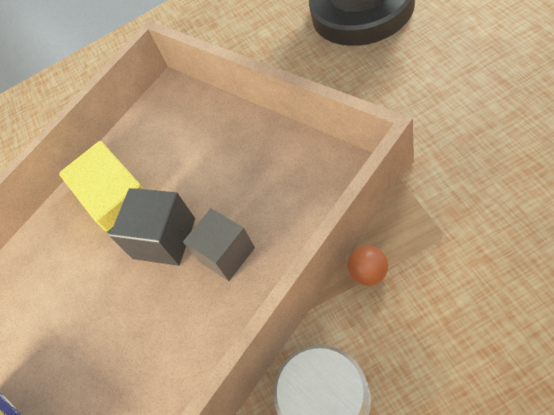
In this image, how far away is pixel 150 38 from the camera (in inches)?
29.93

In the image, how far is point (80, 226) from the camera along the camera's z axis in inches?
27.40

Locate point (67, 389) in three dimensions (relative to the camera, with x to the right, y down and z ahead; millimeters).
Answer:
(-224, 196, 586)

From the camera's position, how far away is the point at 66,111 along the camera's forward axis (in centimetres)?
70.4

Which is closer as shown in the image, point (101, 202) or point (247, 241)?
point (247, 241)

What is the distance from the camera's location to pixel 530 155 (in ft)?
2.012

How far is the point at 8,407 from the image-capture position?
0.536 m

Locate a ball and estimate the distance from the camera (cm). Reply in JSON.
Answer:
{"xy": [368, 265], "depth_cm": 54.7}

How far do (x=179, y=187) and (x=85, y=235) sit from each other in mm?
132

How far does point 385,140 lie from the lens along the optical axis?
22.53 inches

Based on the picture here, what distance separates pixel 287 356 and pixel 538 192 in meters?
0.305

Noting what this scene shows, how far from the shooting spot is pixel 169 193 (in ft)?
2.006

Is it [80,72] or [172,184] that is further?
[80,72]

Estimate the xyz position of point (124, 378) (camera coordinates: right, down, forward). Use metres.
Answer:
(-0.161, 0.180, 0.579)

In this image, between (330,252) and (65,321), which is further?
(65,321)

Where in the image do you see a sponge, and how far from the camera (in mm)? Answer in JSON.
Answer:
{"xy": [100, 184], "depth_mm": 676}

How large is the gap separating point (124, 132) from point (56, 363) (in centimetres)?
31.9

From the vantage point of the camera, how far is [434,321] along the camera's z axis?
54.5cm

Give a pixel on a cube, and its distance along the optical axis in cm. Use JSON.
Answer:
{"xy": [152, 226], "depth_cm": 59.4}

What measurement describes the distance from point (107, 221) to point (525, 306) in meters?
0.458
